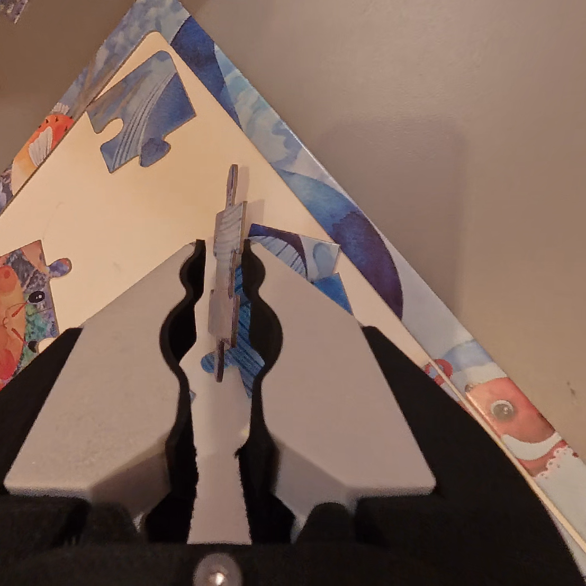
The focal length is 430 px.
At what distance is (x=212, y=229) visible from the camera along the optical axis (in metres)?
0.166

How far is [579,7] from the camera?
13.6 centimetres

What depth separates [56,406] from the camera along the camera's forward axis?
70mm

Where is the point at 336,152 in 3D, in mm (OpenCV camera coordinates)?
(14, -49, 154)

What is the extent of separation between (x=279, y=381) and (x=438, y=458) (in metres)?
0.028

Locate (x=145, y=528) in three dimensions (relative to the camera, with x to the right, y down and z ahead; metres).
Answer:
(-0.062, 0.098, 0.171)

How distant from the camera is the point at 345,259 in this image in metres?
0.153

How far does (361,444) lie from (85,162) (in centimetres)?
17.5

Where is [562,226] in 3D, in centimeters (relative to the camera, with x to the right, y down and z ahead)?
(7.6, -1.9, 13.8)

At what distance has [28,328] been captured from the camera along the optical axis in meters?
0.191

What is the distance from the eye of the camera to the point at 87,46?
18.2cm

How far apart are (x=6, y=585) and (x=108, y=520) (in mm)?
13

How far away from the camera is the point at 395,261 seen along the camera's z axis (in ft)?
0.490

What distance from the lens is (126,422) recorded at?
0.069 metres

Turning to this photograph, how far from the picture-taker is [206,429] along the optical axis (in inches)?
6.56

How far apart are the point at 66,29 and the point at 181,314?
0.575 feet

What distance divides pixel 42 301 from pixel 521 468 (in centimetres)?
19.9
